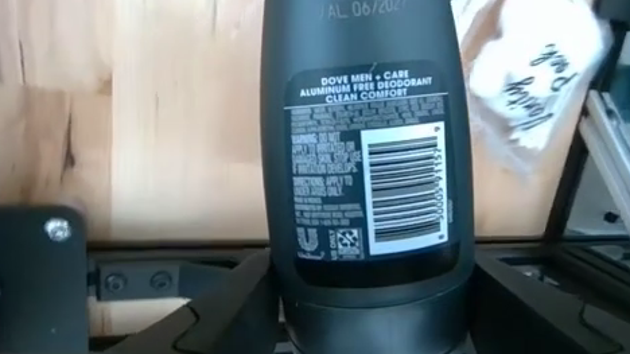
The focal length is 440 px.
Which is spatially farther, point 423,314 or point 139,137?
point 139,137

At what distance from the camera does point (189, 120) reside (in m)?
0.214

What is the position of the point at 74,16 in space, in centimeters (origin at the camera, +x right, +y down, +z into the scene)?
(-9.9, -6.6, 18.7)

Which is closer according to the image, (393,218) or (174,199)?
(393,218)

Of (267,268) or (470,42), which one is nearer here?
(267,268)

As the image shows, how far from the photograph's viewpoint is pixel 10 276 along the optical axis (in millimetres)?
182

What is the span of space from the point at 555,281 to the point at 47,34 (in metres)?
0.316

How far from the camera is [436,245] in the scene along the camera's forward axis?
0.260 ft

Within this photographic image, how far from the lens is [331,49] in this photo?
0.245 ft

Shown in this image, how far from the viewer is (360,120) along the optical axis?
0.075m

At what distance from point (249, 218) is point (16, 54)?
0.125m

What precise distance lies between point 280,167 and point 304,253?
1.7cm

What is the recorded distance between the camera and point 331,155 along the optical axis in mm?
76

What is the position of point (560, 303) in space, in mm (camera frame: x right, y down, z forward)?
(43, 22, 73)

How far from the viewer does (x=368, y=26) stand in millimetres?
73

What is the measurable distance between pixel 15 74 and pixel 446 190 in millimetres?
188

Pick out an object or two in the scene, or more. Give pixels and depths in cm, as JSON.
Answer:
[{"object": "grey deodorant stick", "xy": [368, 182], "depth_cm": 7.6}]

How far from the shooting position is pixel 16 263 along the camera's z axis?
0.182m
